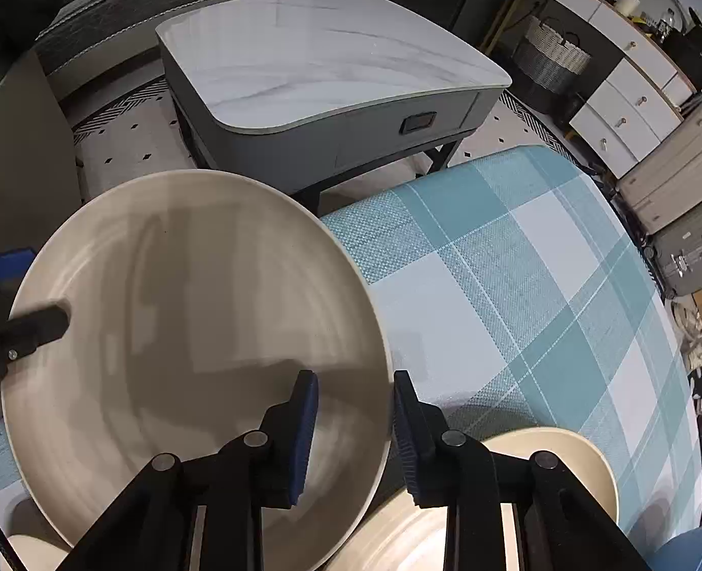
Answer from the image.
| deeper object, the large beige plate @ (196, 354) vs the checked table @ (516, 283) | The checked table. |
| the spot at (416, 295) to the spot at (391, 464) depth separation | 1.3 inches. |
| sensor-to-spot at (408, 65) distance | 15.6 inches. |
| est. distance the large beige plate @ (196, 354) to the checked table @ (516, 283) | 7.1 inches. |
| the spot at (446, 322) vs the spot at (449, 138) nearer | The spot at (446, 322). |
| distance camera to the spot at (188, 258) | 5.6 inches. |
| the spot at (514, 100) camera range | 43.8 inches. |
